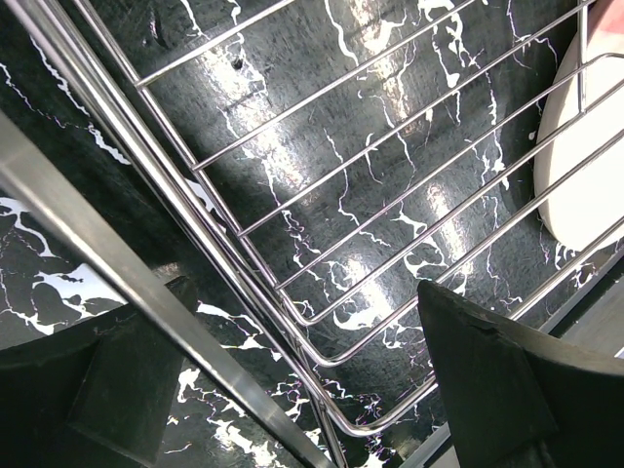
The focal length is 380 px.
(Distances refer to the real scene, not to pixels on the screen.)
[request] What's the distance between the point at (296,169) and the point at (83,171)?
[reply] 8 cm
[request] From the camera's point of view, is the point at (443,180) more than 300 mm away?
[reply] No
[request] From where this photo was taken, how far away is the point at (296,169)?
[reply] 17 cm
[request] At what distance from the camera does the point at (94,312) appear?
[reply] 15 cm
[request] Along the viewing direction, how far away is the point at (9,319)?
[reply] 14 cm
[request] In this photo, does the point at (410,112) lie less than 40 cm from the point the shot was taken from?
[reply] Yes
